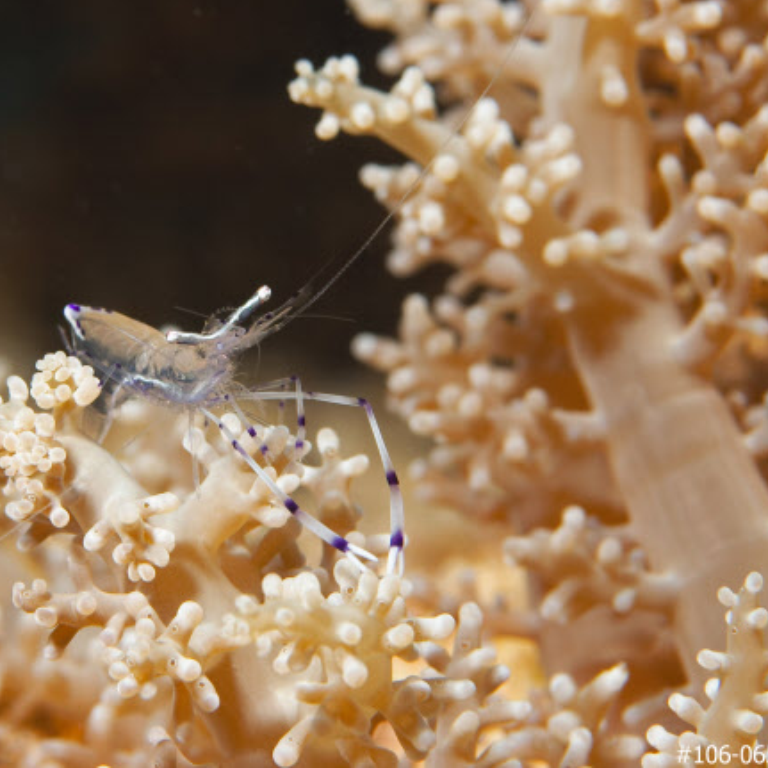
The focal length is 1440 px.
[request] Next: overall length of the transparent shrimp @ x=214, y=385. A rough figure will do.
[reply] 1 inch
